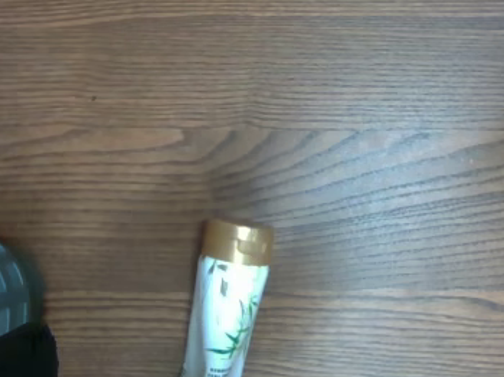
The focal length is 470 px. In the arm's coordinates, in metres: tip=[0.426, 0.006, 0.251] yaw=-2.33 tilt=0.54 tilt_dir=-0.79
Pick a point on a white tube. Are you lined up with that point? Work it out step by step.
White tube: at (234, 259)
Spot straight below the gripper: (287, 257)
Error right in the picture ≈ -0.034 m
Error up in the picture ≈ 0.002 m
Picture right, in the arm's axes = (cos(yaw), sin(yaw)) = (cos(-2.33), sin(-2.33)) = (-0.688, -0.725)
Picture up, in the arm's axes = (-sin(yaw), cos(yaw)) = (0.725, -0.688)
Move = error right × picture right + error up × picture up = -0.034 × (-0.688, -0.725) + 0.002 × (0.725, -0.688) = (0.025, 0.023) m
Target = tip + move = (0.426, 0.006) + (0.025, 0.023) = (0.451, 0.029) m
Distance to move = √(0.025² + 0.023²) = 0.034 m
Lined up (within 0.02 m)? 0.034 ≥ 0.02, so no
